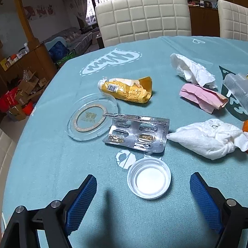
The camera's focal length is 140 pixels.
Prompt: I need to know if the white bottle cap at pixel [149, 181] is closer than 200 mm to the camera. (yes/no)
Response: Yes

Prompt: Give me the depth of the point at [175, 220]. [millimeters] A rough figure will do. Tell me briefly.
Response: I'd say 94 mm.

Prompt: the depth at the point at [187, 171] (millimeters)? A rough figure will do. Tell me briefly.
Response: I'd estimate 120 mm.

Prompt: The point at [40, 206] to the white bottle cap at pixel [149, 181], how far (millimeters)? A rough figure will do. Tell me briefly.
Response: They're about 142 mm apart.

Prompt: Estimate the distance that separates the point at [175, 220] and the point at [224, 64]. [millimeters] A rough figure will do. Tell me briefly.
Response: About 319 mm.

